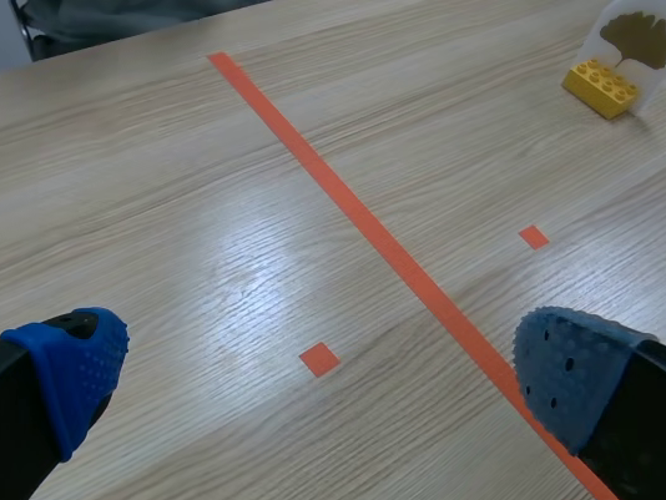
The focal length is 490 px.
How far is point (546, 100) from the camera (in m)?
0.482
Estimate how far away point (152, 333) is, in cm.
32.2
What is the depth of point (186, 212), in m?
0.373
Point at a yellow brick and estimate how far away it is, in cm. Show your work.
Position in the image: (593, 81)
Edges: (573, 67), (627, 107)
Apparent size = sqrt((627 - 573)**2 + (107 - 67)**2) = 67 px
Real size ~ 6.4 cm
Depth = focal length * real size / apparent size = 490 * 6.4 / 67 = 46.8 cm
